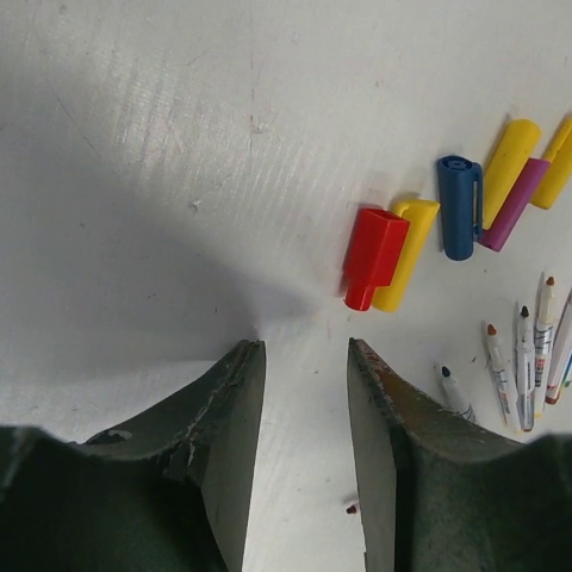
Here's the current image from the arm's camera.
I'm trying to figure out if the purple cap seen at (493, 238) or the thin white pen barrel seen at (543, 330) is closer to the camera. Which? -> the purple cap
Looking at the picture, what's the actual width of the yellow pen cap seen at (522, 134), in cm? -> around 1.2 cm
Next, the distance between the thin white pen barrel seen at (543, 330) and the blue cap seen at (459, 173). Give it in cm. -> around 15.8 cm
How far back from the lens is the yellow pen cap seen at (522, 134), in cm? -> around 17.2 cm
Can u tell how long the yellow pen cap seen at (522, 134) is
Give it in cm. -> around 3.7 cm
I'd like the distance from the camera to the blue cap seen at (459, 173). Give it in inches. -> around 6.3 in
